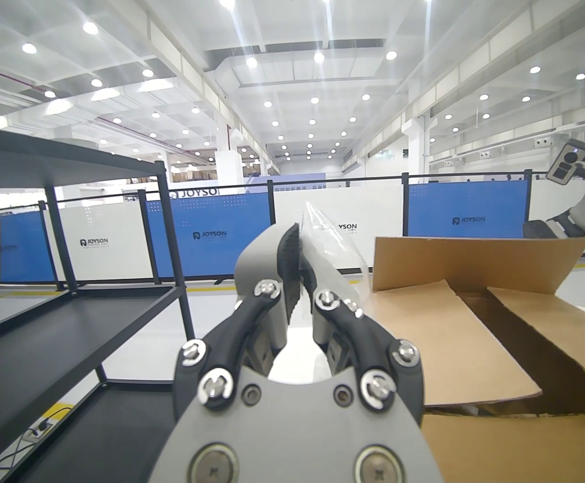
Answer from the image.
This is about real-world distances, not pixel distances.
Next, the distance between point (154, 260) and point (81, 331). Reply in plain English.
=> About 2.45 metres.
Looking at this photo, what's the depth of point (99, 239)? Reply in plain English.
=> The depth is 2.49 metres.
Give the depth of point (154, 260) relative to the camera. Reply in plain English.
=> Somewhere near 2.53 metres.
